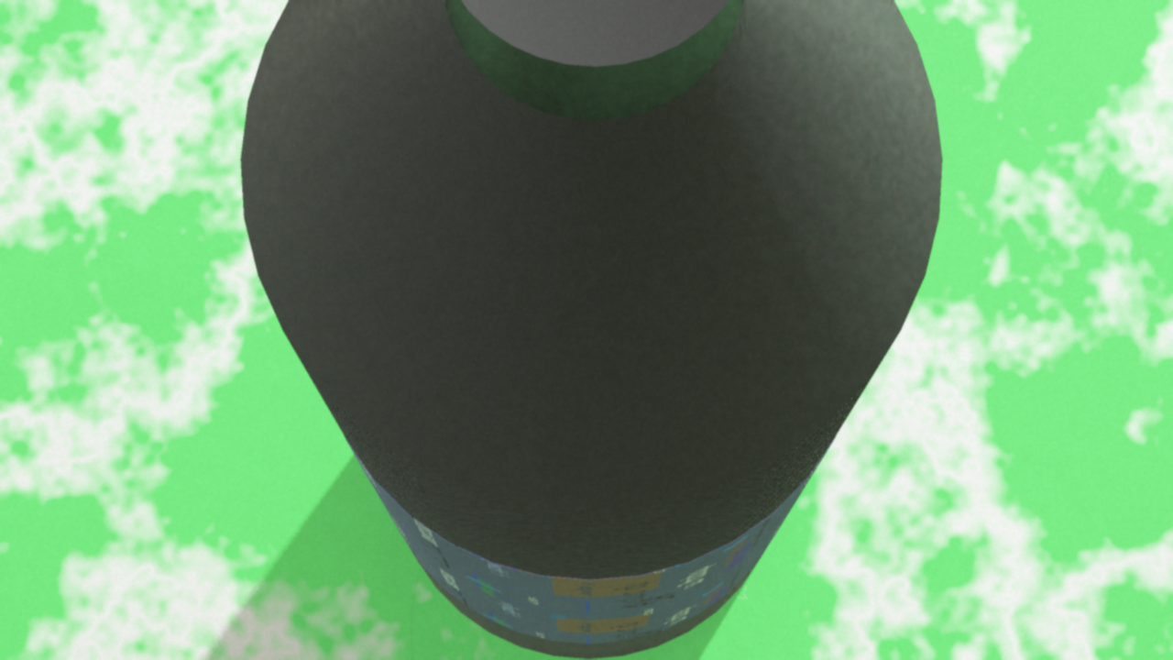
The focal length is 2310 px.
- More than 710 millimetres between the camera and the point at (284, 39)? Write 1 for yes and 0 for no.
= 0
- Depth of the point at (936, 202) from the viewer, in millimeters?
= 286
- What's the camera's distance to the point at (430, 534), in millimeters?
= 365
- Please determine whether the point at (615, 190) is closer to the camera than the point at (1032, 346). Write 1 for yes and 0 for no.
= 1
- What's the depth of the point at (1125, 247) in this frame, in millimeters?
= 527
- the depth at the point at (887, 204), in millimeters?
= 273
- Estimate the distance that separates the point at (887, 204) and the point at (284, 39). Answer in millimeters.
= 77
